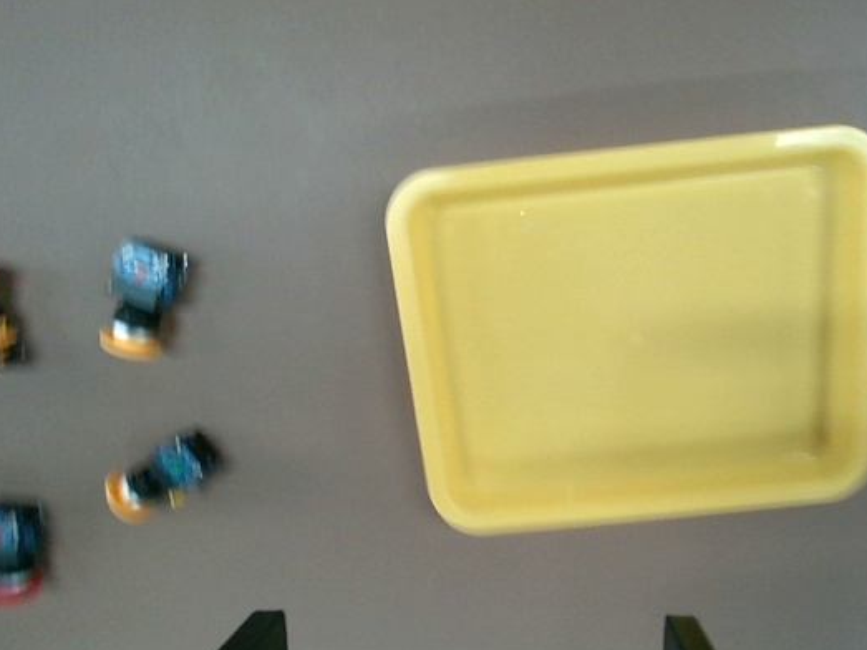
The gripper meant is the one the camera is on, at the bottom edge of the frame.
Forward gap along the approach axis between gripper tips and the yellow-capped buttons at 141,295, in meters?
approximately 0.298 meters
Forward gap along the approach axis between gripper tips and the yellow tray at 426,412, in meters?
approximately 0.313 meters
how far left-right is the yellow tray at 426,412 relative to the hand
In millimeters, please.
left: 58 millimeters
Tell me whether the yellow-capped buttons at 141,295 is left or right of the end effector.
left
